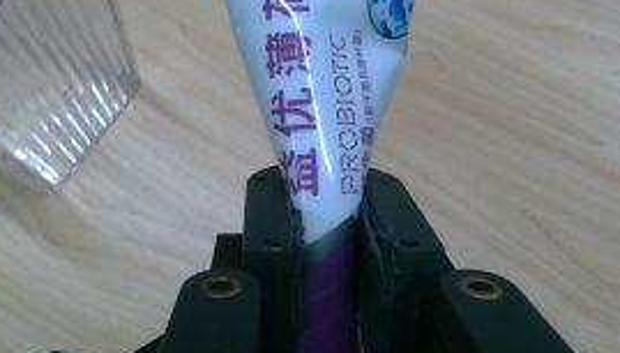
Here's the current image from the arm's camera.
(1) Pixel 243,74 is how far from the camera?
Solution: 10.8 inches
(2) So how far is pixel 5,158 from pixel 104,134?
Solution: 2.5 inches
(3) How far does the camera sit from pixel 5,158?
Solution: 7.7 inches
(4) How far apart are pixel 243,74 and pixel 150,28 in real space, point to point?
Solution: 2.4 inches
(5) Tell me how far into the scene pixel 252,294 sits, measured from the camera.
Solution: 2.7 inches
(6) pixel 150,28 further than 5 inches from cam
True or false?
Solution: True
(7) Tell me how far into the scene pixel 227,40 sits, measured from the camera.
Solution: 11.1 inches
